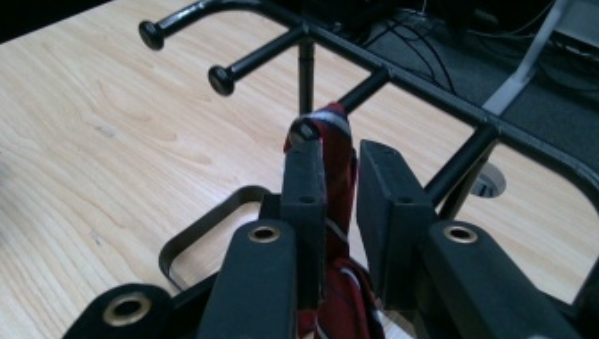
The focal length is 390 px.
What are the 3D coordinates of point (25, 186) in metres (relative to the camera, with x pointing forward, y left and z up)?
(0.346, 0.242, -0.015)

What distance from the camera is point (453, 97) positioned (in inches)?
5.51

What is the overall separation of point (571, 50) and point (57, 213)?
196.8 cm

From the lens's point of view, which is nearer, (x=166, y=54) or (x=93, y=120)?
(x=93, y=120)

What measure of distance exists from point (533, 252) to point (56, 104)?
0.49 metres

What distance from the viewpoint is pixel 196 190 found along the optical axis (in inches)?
13.72

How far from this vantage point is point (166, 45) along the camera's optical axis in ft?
1.63

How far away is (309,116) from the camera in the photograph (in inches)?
4.68

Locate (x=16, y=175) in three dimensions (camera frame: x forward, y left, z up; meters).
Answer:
(0.354, 0.255, -0.005)

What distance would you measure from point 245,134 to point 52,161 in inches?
7.12

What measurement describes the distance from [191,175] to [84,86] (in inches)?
7.55

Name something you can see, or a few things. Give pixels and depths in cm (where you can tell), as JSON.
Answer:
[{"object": "black rack", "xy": [467, 116], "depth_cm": 13.7}, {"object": "red striped tie", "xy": [336, 214]}]

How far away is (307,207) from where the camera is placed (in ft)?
0.25

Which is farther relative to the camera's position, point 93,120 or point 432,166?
point 93,120

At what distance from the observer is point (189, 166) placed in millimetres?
366

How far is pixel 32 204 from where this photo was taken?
33.5 cm

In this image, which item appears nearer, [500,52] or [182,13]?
[182,13]

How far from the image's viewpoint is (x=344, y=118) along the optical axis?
4.95 inches
